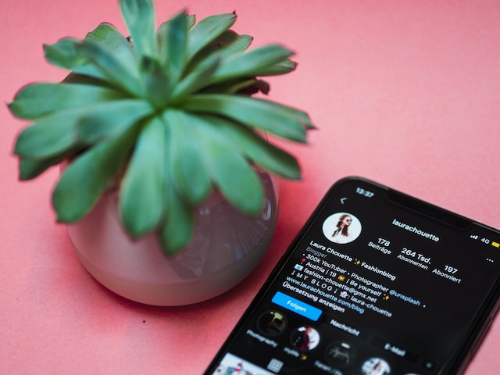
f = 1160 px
Looking through the camera, the blue follow button at (297,306) is about 0.391 meters away.
Measured from the camera, the closer of pixel (348,141) and the white ceramic pot at (184,269) is the white ceramic pot at (184,269).
The circular profile photo at (341,227) and pixel (46,313) sit about 0.108 meters from each other.
